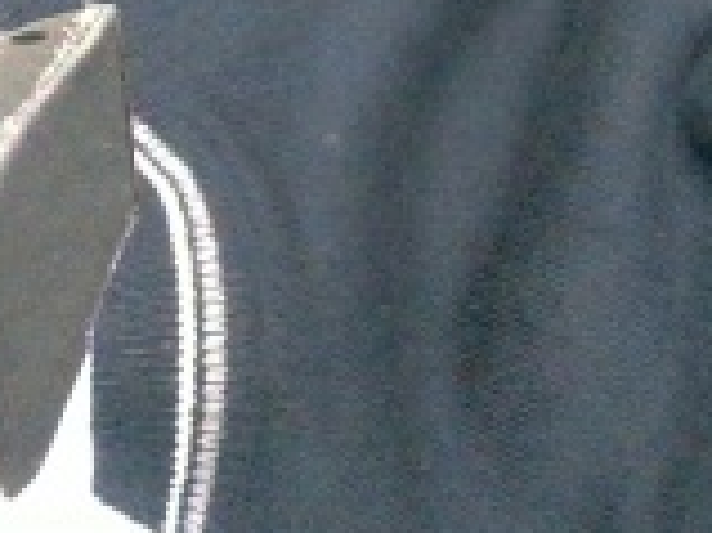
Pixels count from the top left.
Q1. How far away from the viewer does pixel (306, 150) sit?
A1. I'd say 20.4 cm.

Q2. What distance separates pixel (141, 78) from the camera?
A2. Around 20.7 cm.

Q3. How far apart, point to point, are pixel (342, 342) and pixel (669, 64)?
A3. Approximately 9.5 cm.

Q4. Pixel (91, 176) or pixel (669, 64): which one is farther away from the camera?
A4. Pixel (669, 64) sits farther back.

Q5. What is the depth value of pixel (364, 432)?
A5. Looks like 18.2 cm.

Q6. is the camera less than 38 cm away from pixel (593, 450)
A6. Yes

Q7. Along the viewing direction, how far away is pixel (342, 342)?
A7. I'd say 19.1 cm.

